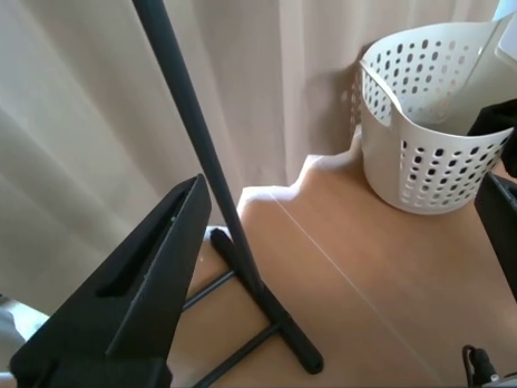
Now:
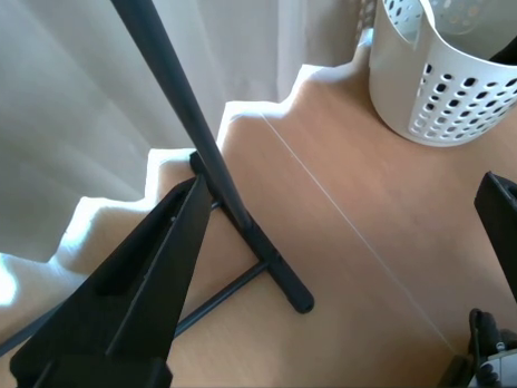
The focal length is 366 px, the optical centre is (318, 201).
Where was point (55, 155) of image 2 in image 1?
[104, 226]
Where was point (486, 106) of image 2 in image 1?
[459, 173]
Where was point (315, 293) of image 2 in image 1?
[324, 354]
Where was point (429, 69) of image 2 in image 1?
[405, 145]
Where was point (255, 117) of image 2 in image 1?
[268, 200]
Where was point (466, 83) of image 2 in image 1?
[436, 153]
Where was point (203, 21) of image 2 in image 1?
[225, 122]
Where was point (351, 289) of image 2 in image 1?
[358, 348]
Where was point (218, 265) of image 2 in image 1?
[234, 329]
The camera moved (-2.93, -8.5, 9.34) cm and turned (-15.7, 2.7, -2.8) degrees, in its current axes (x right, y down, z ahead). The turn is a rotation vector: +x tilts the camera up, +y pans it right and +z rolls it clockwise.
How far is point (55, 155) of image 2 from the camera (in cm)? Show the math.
Match in image 1: (104, 226)
Lens distortion: small
With the camera's turn undone = (104, 226) rotated by (15.7, -2.7, 2.8) degrees = (76, 112)
Disparity in y = 112 − 155 = -43 px
Pixels from centre = 112 − 201 = -89 px
Depth = (focal length × move down − pixels from centre × move ahead) ÷ disparity = (366 × (-8.5) − (-89) × 9.34) ÷ (-43) = (-3111 − (-831.26)) ÷ (-43) = -2279.74 ÷ (-43) = 53.0 cm
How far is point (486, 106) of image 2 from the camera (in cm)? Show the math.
Match in image 1: (459, 173)
Lens distortion: small
With the camera's turn undone = (459, 173) rotated by (15.7, -2.7, 2.8) degrees = (451, 76)
Disparity in x = 451 − 486 = -35 px
Pixels from centre = 451 − 318 = 133 px
Depth = (focal length × move right − pixels from centre × move ahead) ÷ disparity = (366 × (-2.93) − 133 × 9.34) ÷ (-35) = (-1072.38 − 1242.22) ÷ (-35) = -2314.6 ÷ (-35) = 66.1 cm
